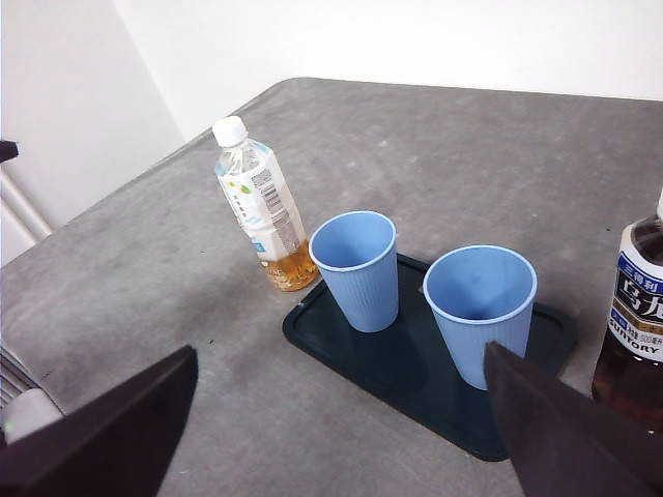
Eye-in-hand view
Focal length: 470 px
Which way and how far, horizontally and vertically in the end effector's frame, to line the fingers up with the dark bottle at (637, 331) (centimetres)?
Move the gripper 17.9cm right and 7.8cm down.

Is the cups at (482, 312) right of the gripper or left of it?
Hmm, right.

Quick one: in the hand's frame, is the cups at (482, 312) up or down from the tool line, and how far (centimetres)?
Go 13.5cm down.

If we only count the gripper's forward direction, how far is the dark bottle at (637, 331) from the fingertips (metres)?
0.141m more.

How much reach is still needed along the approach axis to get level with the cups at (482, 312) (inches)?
It's 10.5in.

